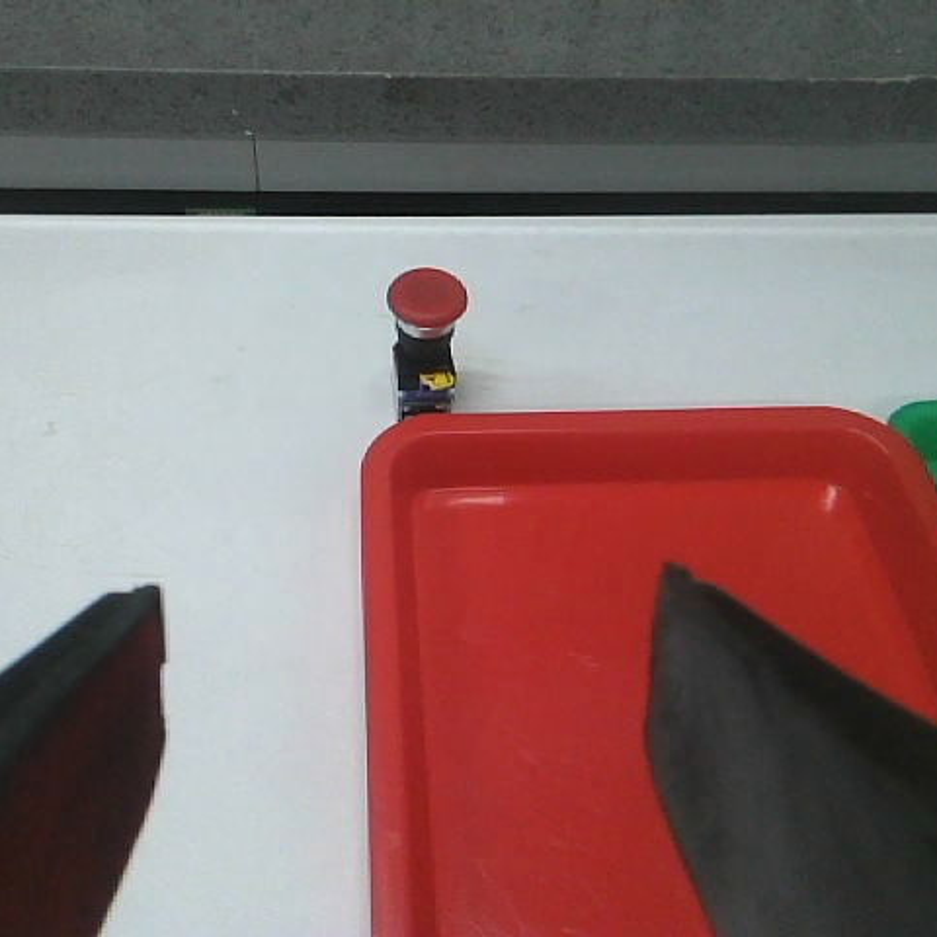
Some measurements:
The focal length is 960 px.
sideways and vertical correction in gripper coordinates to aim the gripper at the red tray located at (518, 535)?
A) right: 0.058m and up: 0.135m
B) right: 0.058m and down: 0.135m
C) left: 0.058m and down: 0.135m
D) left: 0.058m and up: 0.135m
B)
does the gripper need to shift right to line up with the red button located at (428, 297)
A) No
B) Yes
B)
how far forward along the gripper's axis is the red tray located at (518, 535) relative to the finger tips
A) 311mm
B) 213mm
A)
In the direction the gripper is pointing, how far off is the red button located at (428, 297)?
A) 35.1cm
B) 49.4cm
A)
